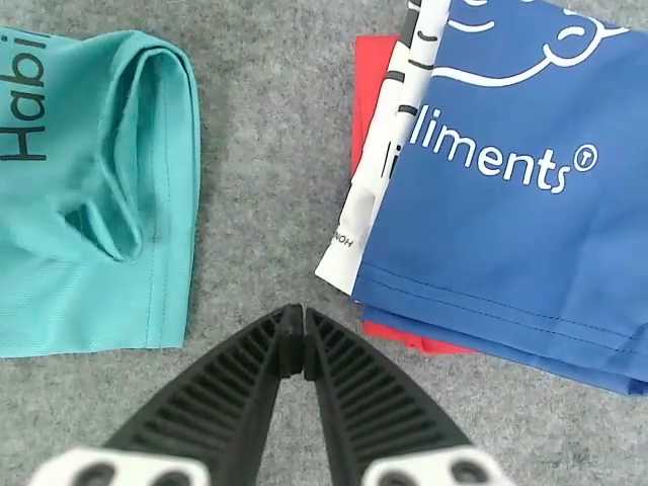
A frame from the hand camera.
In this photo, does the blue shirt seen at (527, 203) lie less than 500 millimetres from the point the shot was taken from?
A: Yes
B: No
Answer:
A
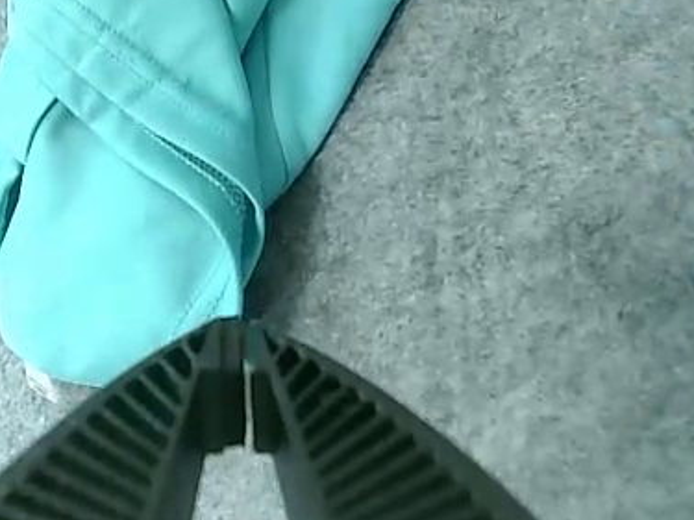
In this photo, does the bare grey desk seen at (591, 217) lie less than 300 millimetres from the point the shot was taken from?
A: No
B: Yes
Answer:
B
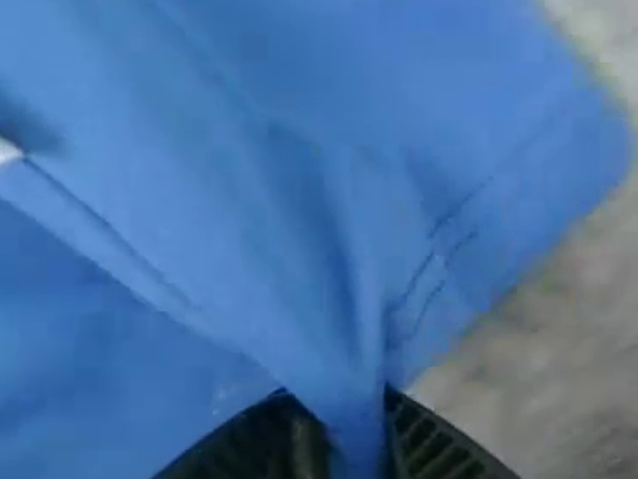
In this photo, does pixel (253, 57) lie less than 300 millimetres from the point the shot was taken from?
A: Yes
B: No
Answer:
A
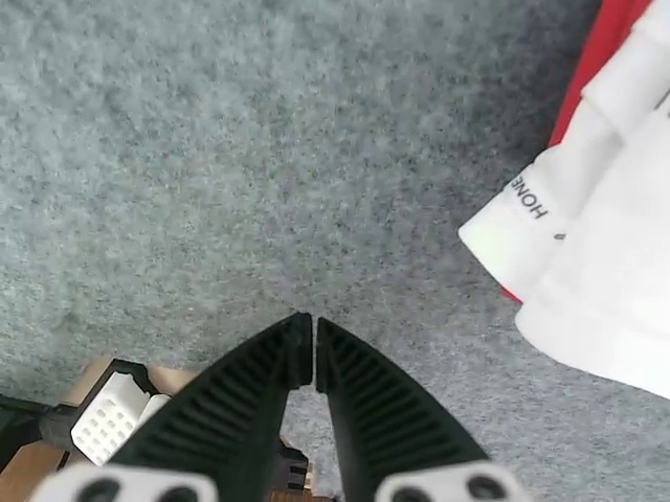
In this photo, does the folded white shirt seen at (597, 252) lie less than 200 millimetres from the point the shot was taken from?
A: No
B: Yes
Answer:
B
